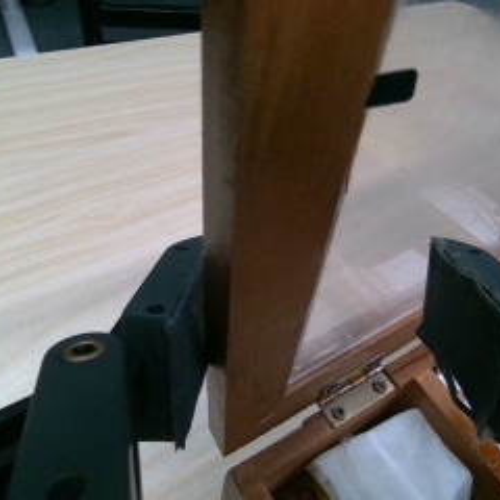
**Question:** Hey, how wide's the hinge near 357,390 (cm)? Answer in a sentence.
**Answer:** To grasp the hinge near 357,390, the gripper must open about 1.0 centimetres.

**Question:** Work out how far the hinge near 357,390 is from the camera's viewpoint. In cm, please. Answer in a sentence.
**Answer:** In camera coordinates, the hinge near 357,390 has a depth of 13.5 centimetres.

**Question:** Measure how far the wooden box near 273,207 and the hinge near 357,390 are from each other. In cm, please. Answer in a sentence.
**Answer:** The distance of the wooden box near 273,207 from the hinge near 357,390 is about 9.3 centimetres.

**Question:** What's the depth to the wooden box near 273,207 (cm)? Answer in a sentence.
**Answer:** The distance between the camera and the wooden box near 273,207 comes out to 5.9 centimetres.

